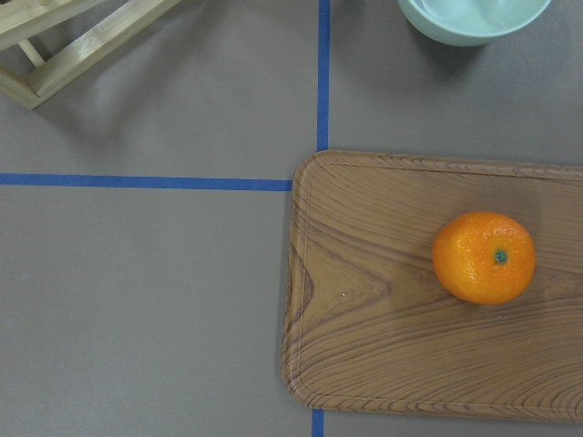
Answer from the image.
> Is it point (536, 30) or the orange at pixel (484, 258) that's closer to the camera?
The orange at pixel (484, 258).
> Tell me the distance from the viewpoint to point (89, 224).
About 0.365 m.
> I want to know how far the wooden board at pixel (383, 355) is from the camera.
About 0.350 m.
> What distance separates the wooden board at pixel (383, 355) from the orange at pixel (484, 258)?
About 0.114 m.
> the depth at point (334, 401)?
About 0.347 m.
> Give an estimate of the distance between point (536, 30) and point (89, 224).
About 0.437 m.
